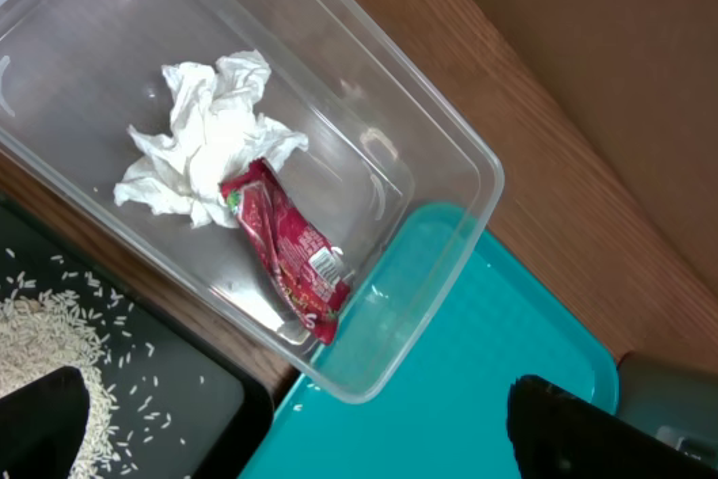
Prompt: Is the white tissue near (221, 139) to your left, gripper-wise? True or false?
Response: true

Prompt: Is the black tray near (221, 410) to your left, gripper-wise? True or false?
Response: true

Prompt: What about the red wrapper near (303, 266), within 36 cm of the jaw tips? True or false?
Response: true

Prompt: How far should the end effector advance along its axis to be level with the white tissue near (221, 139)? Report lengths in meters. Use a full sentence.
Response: The axial distance from the jaws to the white tissue near (221, 139) is 0.203 m.

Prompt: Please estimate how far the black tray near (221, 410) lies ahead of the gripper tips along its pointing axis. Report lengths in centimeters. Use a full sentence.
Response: For the fingertips to be even with the black tray near (221, 410), the arm must advance 15.8 cm.

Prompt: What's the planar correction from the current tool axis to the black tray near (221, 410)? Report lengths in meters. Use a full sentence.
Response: The alignment correction needed for the black tray near (221, 410) in the end effector's frame is 0.056 m left and 0.180 m down.

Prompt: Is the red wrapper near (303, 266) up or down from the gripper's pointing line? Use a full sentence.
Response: In the end effector's frame, pointing straight at the red wrapper near (303, 266) requires the gripper to move down.

